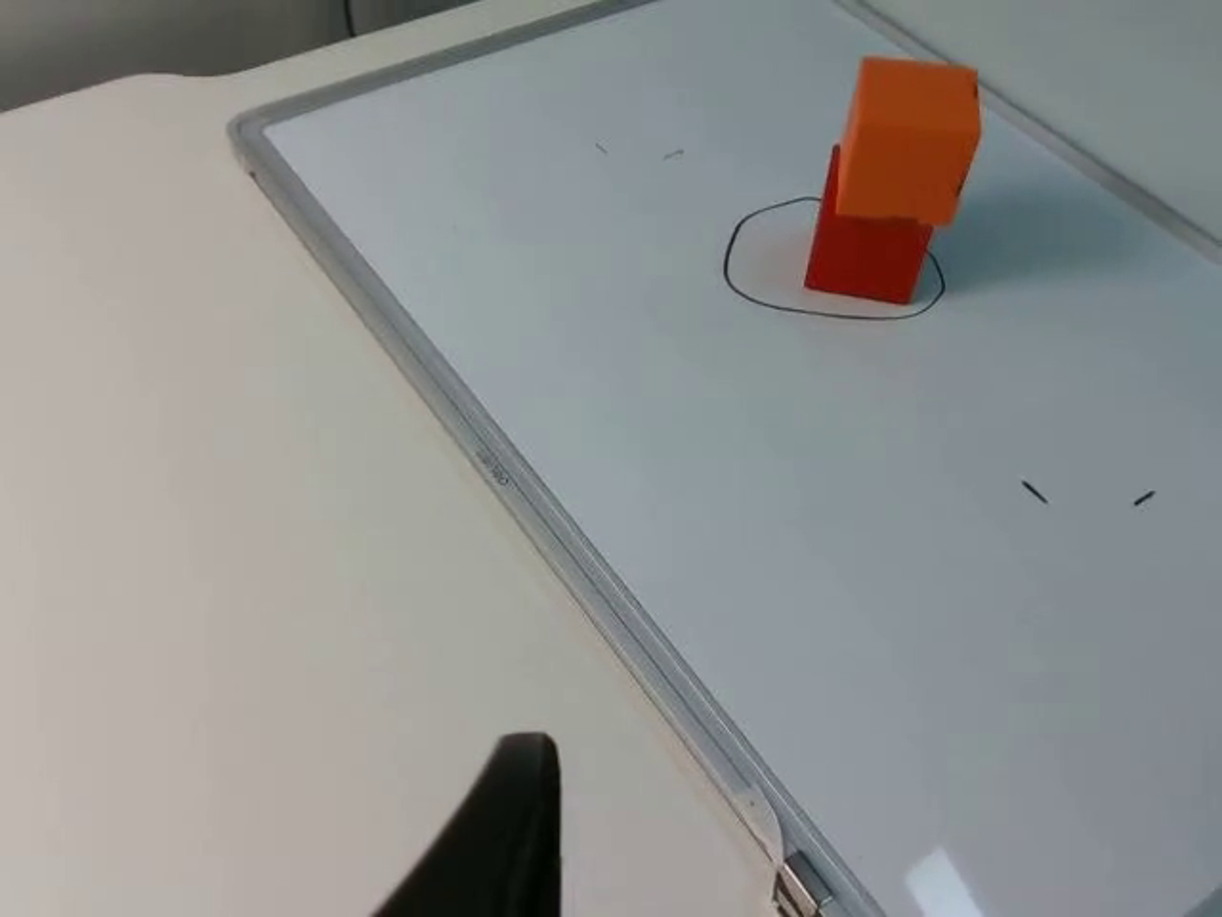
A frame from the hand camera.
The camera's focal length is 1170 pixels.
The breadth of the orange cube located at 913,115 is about 5cm.
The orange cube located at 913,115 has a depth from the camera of 49cm.
